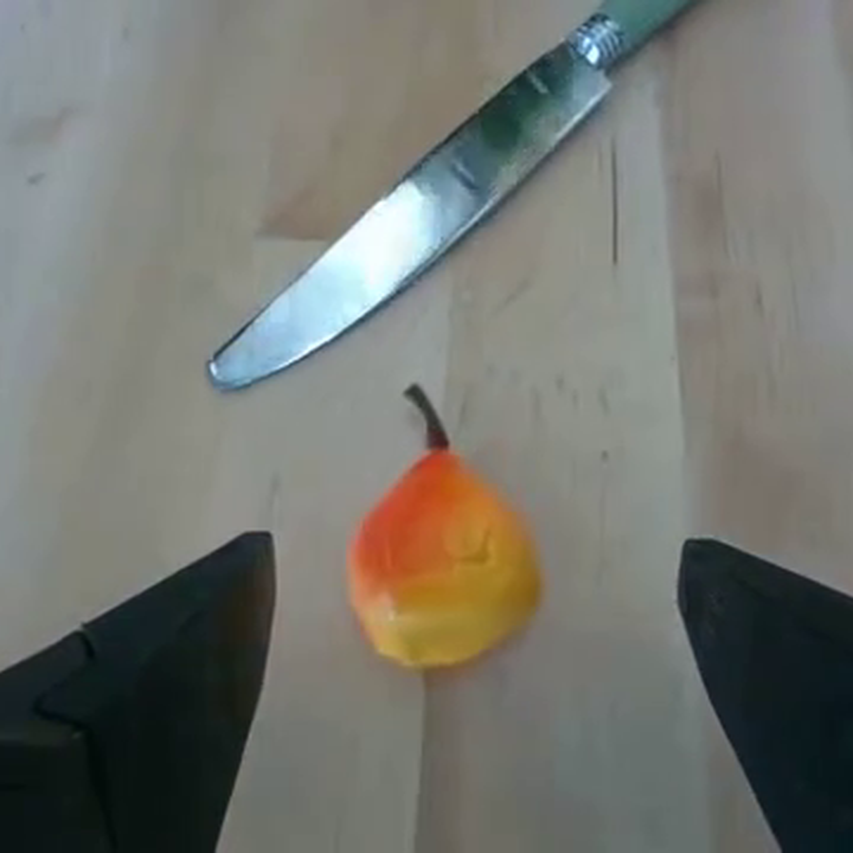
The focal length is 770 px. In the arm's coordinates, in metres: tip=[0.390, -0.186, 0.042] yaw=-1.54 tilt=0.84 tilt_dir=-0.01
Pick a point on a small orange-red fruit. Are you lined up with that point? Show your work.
Small orange-red fruit: at (441, 562)
Spot straight below the gripper: (478, 571)
Gap right in the image ~ -0.006 m
Gap up in the image ~ 0.001 m
Image right, in the arm's axes = (cos(yaw), sin(yaw)) = (cos(-1.54), sin(-1.54)) = (0.031, -1.000)
Image up, in the arm's axes = (-sin(yaw), cos(yaw)) = (1.000, 0.031)
Move = gap right * image right + gap up * image up = -0.006 * (0.031, -1.000) + 0.001 * (1.000, 0.031) = (0.001, 0.006) m
Goal = tip + move = (0.390, -0.186) + (0.001, 0.006) = (0.391, -0.180) m
Length of the move = sqrt(0.001**2 + 0.006**2) = 0.006 m
Lined up (within 0.02 m)? 0.006 < 0.02, so yes
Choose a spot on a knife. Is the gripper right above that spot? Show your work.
Knife: at (415, 219)
Spot straight below the gripper: (478, 571)
Gap right in the image ~ -0.008 m
Gap up in the image ~ 0.084 m
Image right, in the arm's axes = (cos(yaw), sin(yaw)) = (cos(-1.54), sin(-1.54)) = (0.031, -1.000)
Image up, in the arm's axes = (-sin(yaw), cos(yaw)) = (1.000, 0.031)
Move = gap right * image right + gap up * image up = -0.008 * (0.031, -1.000) + 0.084 * (1.000, 0.031) = (0.084, 0.011) m
Goal = tip + move = (0.390, -0.186) + (0.084, 0.011) = (0.474, -0.175) m
Length of the move = sqrt(0.084**2 + 0.011**2) = 0.085 m
Lined up (within 0.02 m)? 0.085 >= 0.02, so no
